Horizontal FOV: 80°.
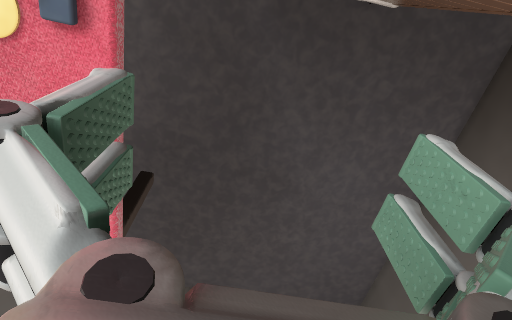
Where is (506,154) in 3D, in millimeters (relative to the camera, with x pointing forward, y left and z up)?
(1180, -972, 21)

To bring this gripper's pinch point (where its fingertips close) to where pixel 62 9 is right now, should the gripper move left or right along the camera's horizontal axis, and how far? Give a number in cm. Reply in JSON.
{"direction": "left", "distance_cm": 29.5}

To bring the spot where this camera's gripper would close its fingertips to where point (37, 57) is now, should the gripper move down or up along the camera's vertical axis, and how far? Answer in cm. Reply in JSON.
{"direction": "up", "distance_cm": 17.1}

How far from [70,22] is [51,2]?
0.034m

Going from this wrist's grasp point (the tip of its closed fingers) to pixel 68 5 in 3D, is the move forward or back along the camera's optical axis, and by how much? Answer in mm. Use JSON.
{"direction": "forward", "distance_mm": 324}

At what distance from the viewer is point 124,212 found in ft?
2.909

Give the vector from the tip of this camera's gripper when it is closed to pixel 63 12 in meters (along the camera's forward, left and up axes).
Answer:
(0.328, 0.295, 0.222)

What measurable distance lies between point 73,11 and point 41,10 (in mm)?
45

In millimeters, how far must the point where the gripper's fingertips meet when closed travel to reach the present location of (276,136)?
1312

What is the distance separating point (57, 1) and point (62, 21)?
0.027 m

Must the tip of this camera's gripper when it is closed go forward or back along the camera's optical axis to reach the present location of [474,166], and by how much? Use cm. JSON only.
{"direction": "back", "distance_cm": 2.9}

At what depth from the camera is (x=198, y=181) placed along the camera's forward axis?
1.549 meters

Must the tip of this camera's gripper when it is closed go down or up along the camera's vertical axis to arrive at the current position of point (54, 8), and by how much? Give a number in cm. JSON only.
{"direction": "up", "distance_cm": 22.7}

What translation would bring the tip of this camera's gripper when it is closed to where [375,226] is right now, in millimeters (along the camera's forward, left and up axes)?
(13, -51, -31)

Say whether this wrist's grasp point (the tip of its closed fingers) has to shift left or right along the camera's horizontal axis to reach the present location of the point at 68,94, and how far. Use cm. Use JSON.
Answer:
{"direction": "left", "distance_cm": 5.6}

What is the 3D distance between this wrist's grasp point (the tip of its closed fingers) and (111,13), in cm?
47.9

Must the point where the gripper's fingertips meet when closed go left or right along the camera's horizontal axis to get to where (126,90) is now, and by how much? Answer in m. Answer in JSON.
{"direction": "left", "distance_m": 0.050}

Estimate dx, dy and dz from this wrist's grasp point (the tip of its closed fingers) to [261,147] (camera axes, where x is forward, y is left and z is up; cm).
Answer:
(133.1, -2.1, 6.0)

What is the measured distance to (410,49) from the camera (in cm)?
125.1

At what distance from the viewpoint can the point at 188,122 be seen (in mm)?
1396
